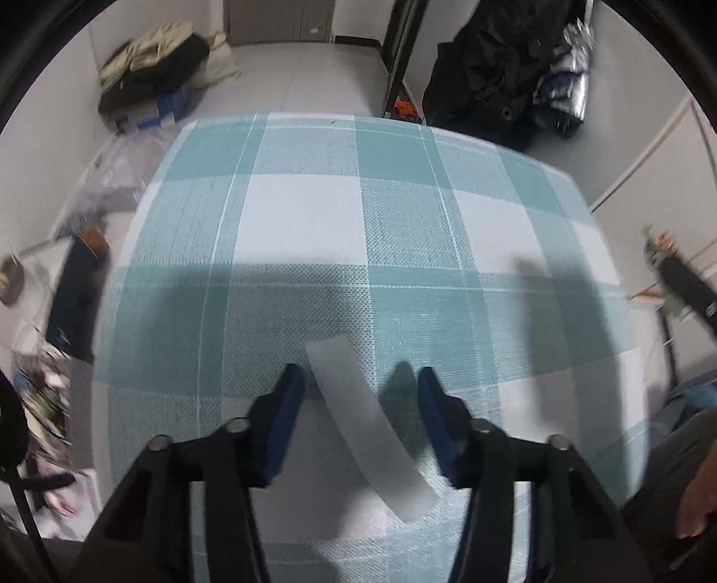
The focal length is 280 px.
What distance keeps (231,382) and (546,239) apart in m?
0.249

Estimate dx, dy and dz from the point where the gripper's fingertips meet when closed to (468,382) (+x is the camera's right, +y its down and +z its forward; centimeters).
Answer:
(5.9, 0.7, 0.3)

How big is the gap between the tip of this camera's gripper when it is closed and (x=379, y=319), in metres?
0.031

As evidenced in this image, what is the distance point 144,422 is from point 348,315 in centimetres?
12.1

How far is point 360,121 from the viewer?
0.654 feet

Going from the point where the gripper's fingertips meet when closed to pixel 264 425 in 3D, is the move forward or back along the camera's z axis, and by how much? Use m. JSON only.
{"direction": "back", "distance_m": 0.055}

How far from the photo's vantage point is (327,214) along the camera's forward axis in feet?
0.516

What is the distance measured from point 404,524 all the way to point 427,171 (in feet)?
0.749

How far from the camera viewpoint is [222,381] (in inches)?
4.46

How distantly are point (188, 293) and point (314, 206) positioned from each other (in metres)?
0.089

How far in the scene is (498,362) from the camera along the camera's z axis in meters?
0.141

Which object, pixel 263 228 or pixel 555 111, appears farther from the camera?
pixel 555 111

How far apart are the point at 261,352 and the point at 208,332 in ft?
0.097

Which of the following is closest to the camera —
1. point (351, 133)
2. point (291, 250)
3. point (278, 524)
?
point (278, 524)

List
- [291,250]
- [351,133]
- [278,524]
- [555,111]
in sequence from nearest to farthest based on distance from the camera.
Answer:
[278,524] < [291,250] < [351,133] < [555,111]

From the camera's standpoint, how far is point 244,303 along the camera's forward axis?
12.9cm

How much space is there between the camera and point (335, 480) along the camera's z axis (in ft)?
0.347

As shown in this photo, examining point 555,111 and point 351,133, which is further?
point 555,111

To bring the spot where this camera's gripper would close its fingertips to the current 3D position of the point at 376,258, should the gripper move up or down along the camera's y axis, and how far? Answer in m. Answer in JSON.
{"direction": "up", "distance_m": 0.060}

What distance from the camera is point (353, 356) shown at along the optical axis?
129mm

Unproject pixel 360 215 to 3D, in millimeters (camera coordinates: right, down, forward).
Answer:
(3, -54, 161)

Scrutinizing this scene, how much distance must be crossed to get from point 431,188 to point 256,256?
130mm

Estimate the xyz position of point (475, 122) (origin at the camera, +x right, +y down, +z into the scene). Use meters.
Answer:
(0.185, -0.282, 0.328)

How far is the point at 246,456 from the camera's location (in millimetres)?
65

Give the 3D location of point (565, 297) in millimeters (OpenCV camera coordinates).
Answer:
(163, -5, 169)

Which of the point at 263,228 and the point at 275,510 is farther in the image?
the point at 263,228

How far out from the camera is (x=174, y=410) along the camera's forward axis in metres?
0.103
